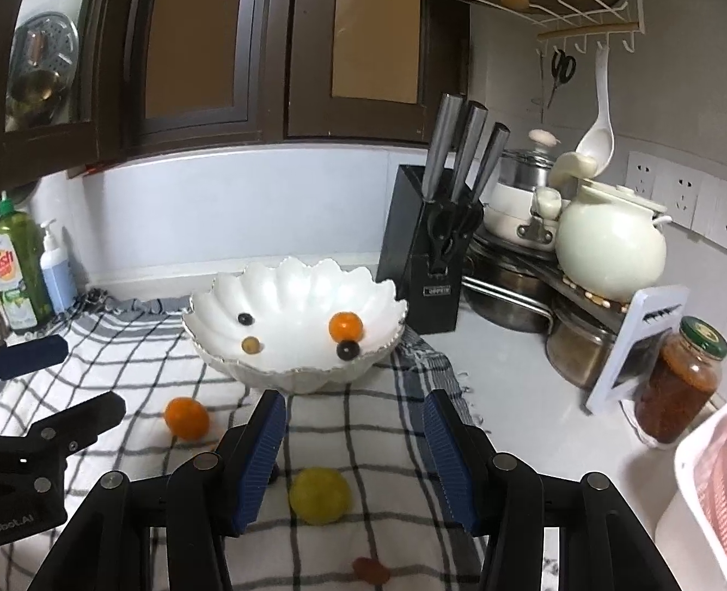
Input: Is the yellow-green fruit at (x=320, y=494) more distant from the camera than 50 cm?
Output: No
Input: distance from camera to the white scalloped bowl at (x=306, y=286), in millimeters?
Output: Roughly 529 mm
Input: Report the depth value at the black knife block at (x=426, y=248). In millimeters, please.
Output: Roughly 439 mm
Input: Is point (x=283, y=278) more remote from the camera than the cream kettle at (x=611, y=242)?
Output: Yes
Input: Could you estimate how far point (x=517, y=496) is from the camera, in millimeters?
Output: Roughly 61 mm
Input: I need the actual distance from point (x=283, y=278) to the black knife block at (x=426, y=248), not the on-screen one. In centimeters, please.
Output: Roughly 23.1 cm
